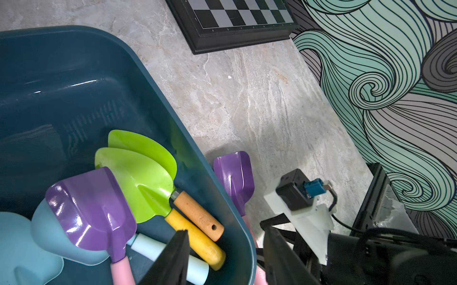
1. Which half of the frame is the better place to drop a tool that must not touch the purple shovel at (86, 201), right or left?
Right
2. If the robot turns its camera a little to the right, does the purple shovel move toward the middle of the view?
No
